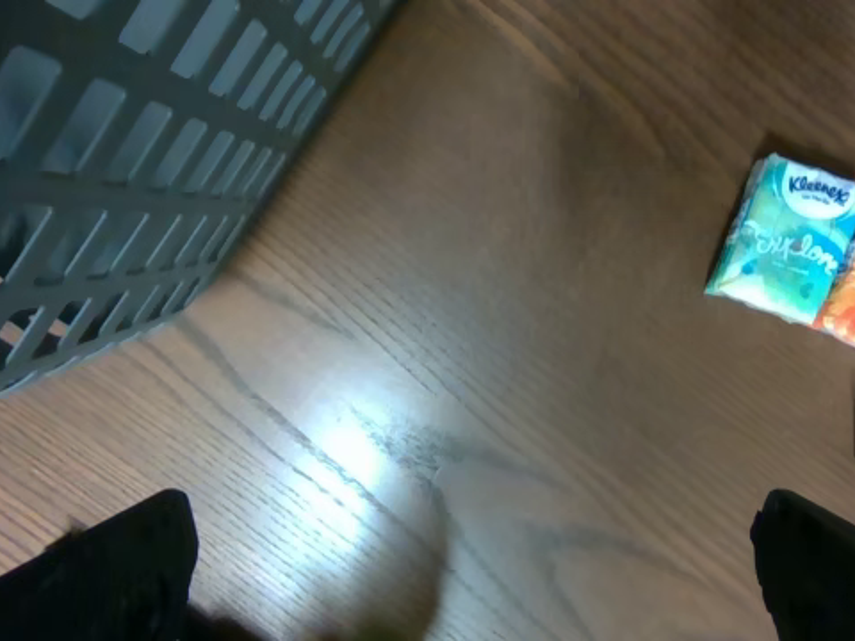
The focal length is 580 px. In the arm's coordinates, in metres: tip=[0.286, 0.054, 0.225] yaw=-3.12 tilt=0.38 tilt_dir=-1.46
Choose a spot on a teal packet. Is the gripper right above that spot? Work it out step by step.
Teal packet: pixel (804, 205)
Going straight down, the gripper lands at: (483, 349)
Error right in the image ≈ 0.157 m
Error up in the image ≈ 0.078 m
Image right, in the arm's axes = (cos(yaw), sin(yaw)) = (cos(-3.12), sin(-3.12)) = (-1.000, -0.022)
Image up, in the arm's axes = (-sin(yaw), cos(yaw)) = (0.022, -1.000)
Move = error right × image right + error up × image up = 0.157 × (-1.000, -0.022) + 0.078 × (0.022, -1.000) = (-0.155, -0.081) m
Goal = tip + move = (0.286, 0.054) + (-0.155, -0.081) = (0.131, -0.027) m
Length of the move = √((-0.155)² + (-0.081)²) = 0.175 m
Lined up (within 0.02 m)? 0.175 ≥ 0.02, so no
